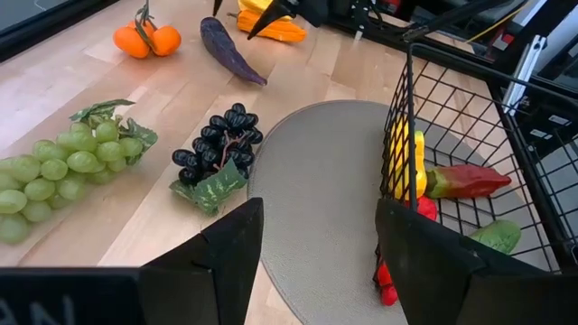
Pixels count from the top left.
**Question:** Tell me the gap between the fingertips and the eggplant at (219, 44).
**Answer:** 39.6 centimeters

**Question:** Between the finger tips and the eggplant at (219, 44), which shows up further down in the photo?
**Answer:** the finger tips

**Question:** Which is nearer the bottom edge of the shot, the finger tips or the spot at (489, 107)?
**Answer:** the finger tips

